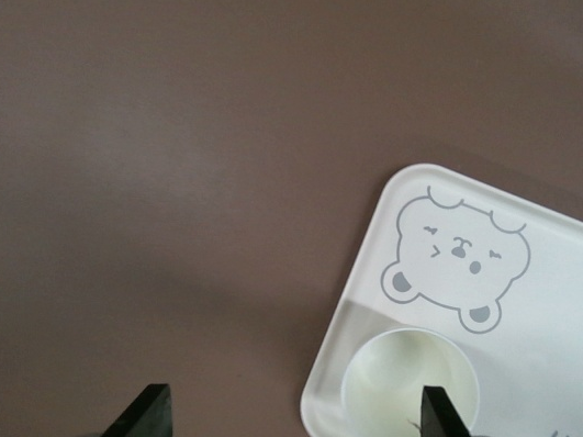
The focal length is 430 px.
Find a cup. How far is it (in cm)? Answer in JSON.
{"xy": [403, 359], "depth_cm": 31.5}
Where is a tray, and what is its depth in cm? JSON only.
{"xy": [557, 310], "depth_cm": 31.2}
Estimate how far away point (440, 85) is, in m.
0.320
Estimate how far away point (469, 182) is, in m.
0.305
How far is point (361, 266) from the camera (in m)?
0.315
